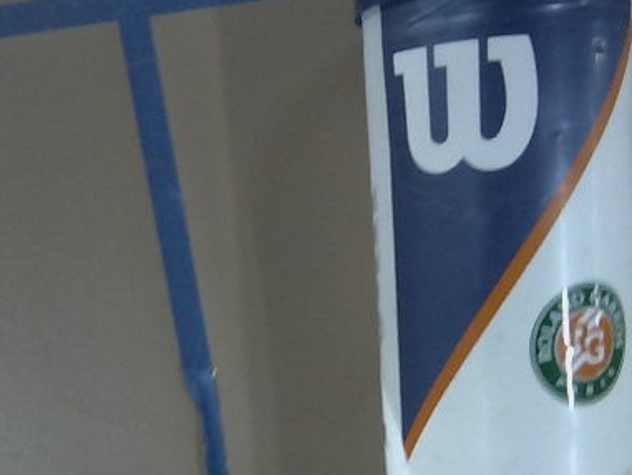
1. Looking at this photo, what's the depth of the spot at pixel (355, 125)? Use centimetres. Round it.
26
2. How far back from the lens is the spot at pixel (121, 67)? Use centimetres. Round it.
25
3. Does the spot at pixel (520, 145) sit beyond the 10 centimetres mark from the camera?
yes
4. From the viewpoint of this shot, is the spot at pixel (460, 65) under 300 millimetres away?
yes
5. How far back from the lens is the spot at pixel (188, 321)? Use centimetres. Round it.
26
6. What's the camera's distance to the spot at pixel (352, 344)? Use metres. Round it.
0.26
